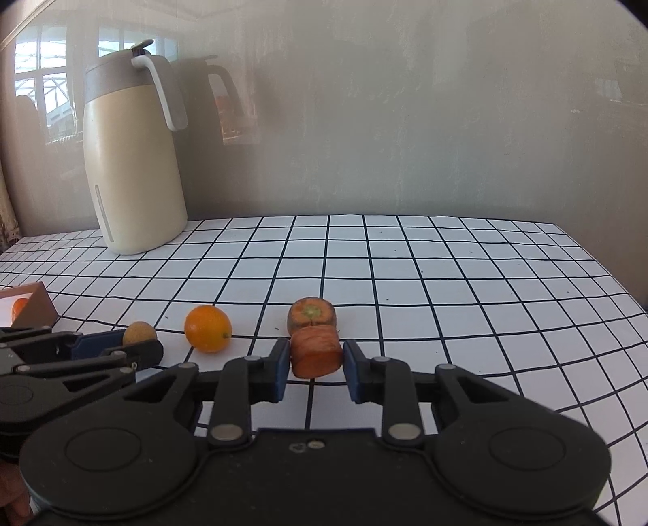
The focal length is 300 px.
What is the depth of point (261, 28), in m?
0.307
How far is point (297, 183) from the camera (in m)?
0.425
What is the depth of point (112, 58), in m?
0.224
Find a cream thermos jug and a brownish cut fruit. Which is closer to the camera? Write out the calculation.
Cream thermos jug: pixel (133, 99), depth: about 26.5 cm
Brownish cut fruit: pixel (309, 311), depth: about 21.0 cm
Comparison: 21.0 < 26.5
Answer: brownish cut fruit
